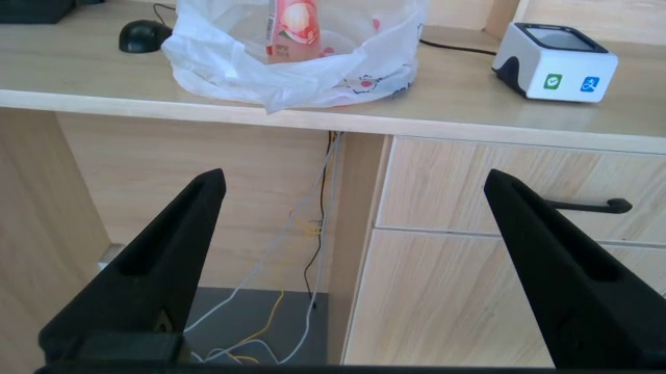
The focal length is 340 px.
Query: How far away from the viewer does the shopping bag @ (344, 73) sit, in centimeters? Reply in plain English.
Result: The camera is 30.0 centimetres from the shopping bag @ (344, 73).
Query: Can you tell if the spot at (311, 316) is more than 70 centimetres away from the camera? Yes or no?
Result: yes
Query: Which is closer to where the photo was taken from, the spot at (260, 186) or the spot at (399, 136)? Reply in plain English.
Result: The spot at (399, 136) is the nearer one.
Query: Depth reading at the spot at (212, 51), in centimeters? Reply in plain English.
Result: Around 26.6 centimetres.
Query: From where this photo was taken, how far away is the spot at (516, 153), in centimeters? Reply in plain English.
Result: It's about 37.5 centimetres away.
Query: nearer the camera? the spot at (151, 90) or the spot at (314, 145)
Reply in plain English.
Result: I'd say the spot at (151, 90).
Query: Between the shopping bag @ (344, 73) and the spot at (516, 153), how far is it, in centimeters? Reply in plain English.
Result: Looks like 21.7 centimetres.
